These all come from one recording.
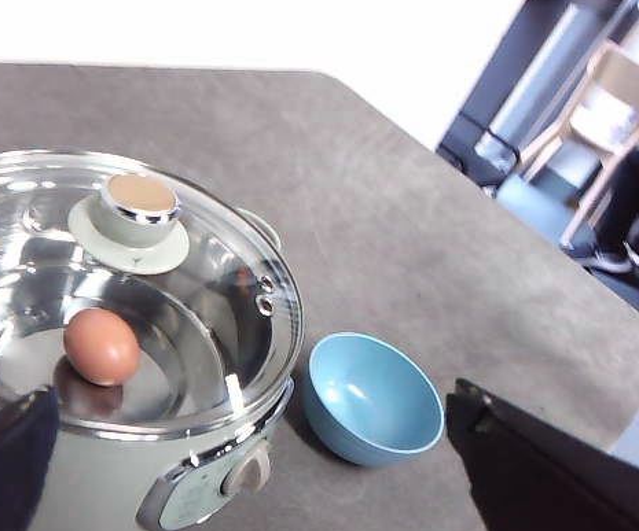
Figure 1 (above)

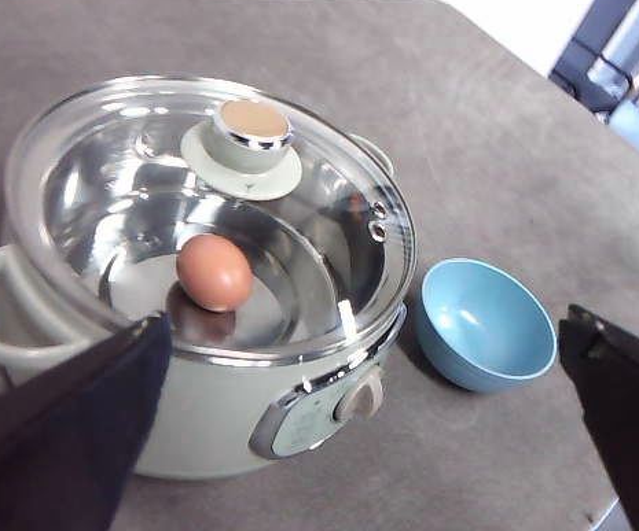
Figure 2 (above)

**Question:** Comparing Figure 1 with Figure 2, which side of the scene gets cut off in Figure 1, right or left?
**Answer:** left

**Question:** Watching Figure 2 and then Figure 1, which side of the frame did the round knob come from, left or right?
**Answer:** right

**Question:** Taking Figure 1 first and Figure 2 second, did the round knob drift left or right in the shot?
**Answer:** right

